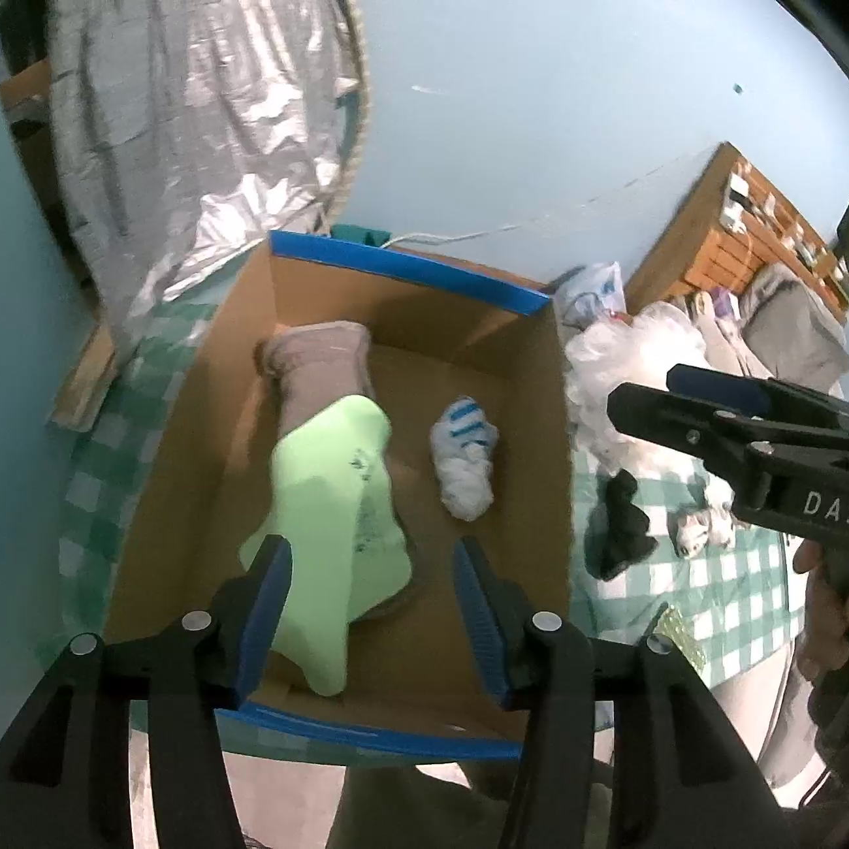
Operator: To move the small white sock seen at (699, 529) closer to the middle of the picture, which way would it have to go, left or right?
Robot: Left
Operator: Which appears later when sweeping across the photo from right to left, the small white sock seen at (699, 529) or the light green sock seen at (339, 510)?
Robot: The light green sock
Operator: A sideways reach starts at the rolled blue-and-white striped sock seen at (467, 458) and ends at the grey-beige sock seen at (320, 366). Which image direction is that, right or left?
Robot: Left
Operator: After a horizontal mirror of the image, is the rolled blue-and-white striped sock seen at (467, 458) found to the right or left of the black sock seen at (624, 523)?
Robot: Right
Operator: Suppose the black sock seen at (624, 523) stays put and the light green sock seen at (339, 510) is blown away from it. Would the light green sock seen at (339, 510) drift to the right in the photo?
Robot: No
